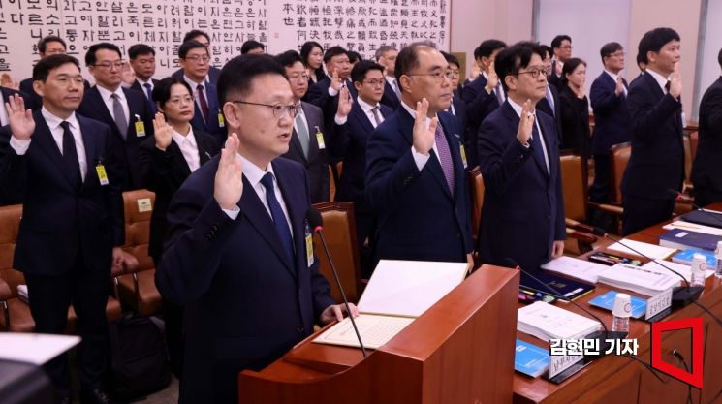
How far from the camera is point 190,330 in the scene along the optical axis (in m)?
1.63

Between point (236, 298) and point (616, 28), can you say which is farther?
point (616, 28)

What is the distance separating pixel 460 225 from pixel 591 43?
6.60m

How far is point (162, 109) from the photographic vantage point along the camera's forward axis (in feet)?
10.4

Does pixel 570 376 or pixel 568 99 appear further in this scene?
pixel 568 99

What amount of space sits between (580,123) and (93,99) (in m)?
3.97

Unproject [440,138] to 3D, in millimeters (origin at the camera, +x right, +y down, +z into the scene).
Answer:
(313, -252, 2523)

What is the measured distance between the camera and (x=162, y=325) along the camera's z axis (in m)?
3.75

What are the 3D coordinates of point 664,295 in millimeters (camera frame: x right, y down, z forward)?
(969, 300, 2049)

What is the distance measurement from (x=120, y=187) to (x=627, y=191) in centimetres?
262

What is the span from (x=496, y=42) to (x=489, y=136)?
12.0 feet

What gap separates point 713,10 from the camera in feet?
23.2

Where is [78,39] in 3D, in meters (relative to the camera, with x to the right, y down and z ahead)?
(-2.24, -1.30, 5.11)

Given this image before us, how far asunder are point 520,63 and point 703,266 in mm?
1025

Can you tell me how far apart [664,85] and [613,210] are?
0.81 m

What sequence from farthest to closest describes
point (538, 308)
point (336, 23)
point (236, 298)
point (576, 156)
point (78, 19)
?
1. point (336, 23)
2. point (78, 19)
3. point (576, 156)
4. point (538, 308)
5. point (236, 298)

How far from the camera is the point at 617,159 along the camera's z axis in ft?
13.0

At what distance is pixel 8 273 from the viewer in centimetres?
312

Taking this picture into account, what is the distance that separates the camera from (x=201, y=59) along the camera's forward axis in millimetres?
4645

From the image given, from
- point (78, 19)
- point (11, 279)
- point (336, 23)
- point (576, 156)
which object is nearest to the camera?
point (11, 279)

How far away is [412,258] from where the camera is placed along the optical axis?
2486 millimetres

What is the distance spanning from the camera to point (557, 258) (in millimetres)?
2648
